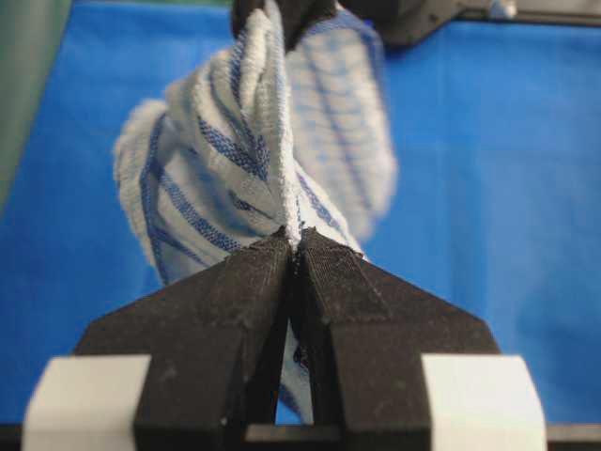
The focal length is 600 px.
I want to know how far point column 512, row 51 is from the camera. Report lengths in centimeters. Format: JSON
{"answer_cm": 59.5}
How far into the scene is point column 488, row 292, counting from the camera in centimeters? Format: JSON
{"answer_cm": 49.2}
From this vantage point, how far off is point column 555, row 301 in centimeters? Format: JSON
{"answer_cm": 49.2}
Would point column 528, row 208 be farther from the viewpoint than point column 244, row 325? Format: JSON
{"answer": true}
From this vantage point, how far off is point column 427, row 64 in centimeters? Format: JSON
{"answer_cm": 58.8}
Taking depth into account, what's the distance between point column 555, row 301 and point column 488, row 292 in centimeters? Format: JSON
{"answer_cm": 5.6}
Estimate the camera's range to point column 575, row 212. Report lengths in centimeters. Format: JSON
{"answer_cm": 52.2}
